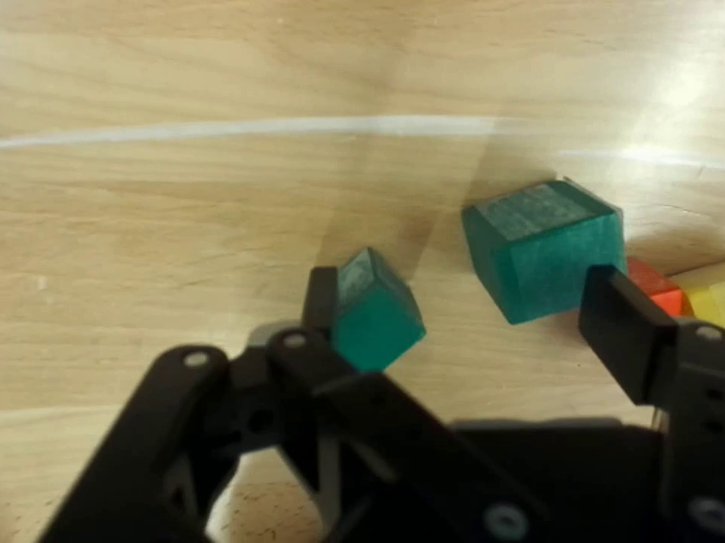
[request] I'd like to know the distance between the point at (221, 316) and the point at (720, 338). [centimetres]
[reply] 16
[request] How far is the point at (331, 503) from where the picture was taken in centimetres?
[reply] 10
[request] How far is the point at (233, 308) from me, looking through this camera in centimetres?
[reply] 20
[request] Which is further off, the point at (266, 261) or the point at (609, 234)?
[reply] point at (266, 261)
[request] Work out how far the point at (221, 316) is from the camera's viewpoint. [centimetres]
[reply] 20
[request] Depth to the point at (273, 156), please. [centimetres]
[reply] 19
